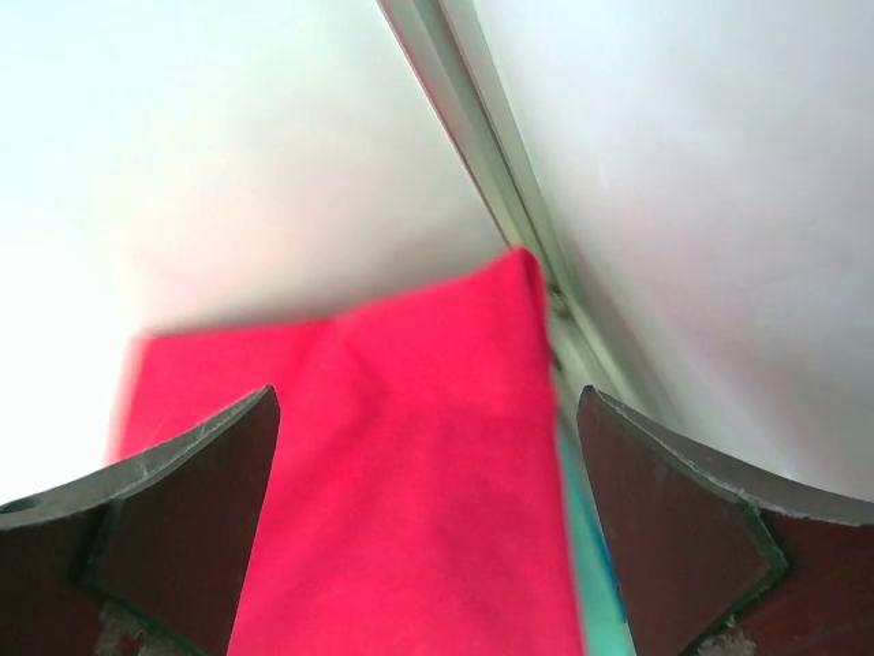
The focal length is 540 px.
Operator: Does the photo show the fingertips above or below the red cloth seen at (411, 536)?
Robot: Above.
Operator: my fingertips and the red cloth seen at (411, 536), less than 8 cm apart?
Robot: Nope.
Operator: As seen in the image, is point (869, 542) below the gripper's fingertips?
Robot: Yep.
